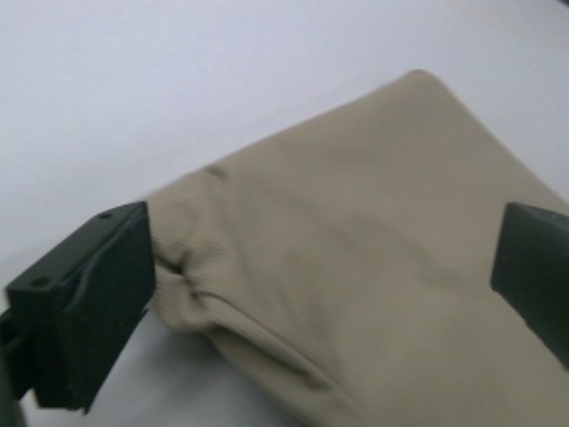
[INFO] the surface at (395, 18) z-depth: 27.9cm
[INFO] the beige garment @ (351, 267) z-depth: 13.9cm
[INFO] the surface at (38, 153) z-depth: 14.8cm
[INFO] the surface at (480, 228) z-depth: 17.5cm
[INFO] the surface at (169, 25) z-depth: 21.3cm
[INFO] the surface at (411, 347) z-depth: 13.3cm
